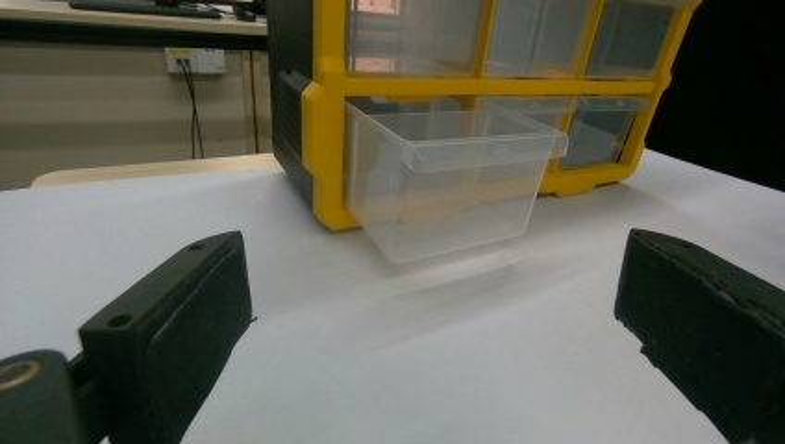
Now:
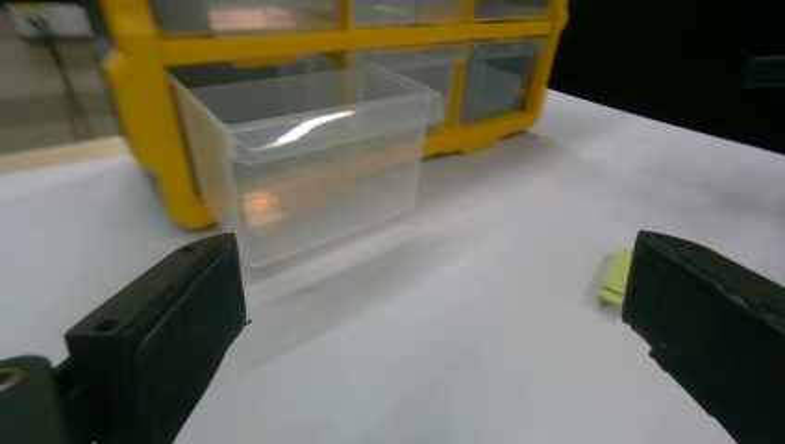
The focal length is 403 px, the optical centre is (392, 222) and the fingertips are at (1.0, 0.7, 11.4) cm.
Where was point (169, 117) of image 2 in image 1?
[339, 136]
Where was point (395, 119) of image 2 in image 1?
[527, 151]
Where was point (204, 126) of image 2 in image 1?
[367, 145]
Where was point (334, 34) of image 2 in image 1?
[468, 81]
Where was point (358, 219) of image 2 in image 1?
[479, 235]
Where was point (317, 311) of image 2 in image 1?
[441, 309]
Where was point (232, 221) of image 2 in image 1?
[381, 222]
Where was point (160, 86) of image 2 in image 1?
[339, 111]
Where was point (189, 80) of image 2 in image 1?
[363, 108]
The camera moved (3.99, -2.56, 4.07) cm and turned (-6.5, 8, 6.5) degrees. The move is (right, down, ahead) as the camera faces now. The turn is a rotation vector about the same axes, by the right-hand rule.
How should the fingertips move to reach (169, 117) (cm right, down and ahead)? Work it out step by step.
Same point in image 1: (339, 136)
Lens distortion: small
Without the rotation = (339, 136) rotated by (6.5, -8, -6.5) degrees = (265, 94)
Shift in x = 265 - 169 = 96 px
Pixels from centre = 265 - 392 = -127 px
Depth = (focal length · move right - pixels from centre · move ahead) / shift = (403 · 3.99 - (-127) · 4.07) / 96 = (1607.97 - (-516.89)) / 96 = 2124.86 / 96 = 22.1 cm
Right of the camera = (x - centre x) · depth / focal length = (169 - 392) · 22.1 / 403 = -12.2 cm
Down from the camera = (y - centre y) · depth / focal length = (117 - 222) · 22.1 / 403 = -5.8 cm
Offset = (right, down, depth) - fingertips = (-12.2, -5.8, 22.1) - (1.0, 0.7, 11.4) = (-13.2, -6.5, 10.7) cm
Between the fingers? no
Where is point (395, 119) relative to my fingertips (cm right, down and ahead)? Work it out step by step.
Same point in image 1: (527, 151)
Lens distortion: small
Without the rotation = (527, 151) rotated by (6.5, -8, -6.5) degrees = (458, 94)
Shift in x = 458 - 395 = 63 px
Pixels from centre = 458 - 392 = 66 px
Depth = (focal length · move right - pixels from centre · move ahead) / shift = (403 · 3.99 - 66 · 4.07) / 63 = (1607.97 - 268.62) / 63 = 1339.35 / 63 = 21.3 cm
Right of the camera = (x - centre x) · depth / focal length = (395 - 392) · 21.3 / 403 = 0.2 cm
Down from the camera = (y - centre y) · depth / focal length = (119 - 222) · 21.3 / 403 = -5.4 cm
Offset = (right, down, depth) - fingertips = (0.2, -5.4, 21.3) - (1.0, 0.7, 11.4) = (-0.8, -6.1, 9.9) cm
Between the fingers? no
